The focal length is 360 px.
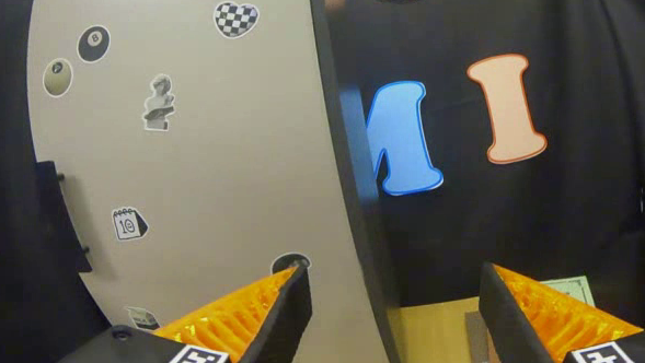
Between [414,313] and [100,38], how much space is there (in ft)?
2.790

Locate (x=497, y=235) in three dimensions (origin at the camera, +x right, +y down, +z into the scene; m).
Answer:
(0.444, 0.176, 0.823)

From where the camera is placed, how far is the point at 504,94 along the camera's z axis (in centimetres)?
76.2

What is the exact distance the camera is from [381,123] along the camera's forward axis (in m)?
0.807

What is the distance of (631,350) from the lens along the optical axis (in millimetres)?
56

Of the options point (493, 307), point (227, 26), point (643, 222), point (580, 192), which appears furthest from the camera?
point (580, 192)

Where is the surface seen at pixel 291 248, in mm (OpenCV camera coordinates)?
(-35, 83, 372)

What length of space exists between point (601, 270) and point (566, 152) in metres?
0.413

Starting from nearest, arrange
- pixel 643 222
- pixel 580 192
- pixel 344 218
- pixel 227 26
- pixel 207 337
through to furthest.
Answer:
pixel 207 337
pixel 227 26
pixel 344 218
pixel 643 222
pixel 580 192

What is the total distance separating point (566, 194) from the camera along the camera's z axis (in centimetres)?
76.1

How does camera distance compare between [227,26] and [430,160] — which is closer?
[227,26]

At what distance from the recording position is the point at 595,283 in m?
0.742

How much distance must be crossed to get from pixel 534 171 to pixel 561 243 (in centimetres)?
25.5

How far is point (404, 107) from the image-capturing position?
798mm

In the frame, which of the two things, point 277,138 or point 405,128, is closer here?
point 277,138

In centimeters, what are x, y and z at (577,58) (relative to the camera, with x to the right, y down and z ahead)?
(65.3, -34.5, 67.4)

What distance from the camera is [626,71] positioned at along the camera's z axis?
22.07 inches

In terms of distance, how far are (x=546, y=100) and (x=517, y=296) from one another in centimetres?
84.7

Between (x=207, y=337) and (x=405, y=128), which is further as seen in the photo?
(x=405, y=128)

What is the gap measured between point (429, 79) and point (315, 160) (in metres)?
0.566

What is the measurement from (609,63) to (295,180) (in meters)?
0.837

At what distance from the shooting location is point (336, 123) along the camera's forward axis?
1.172ft

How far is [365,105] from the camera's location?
2.673 ft
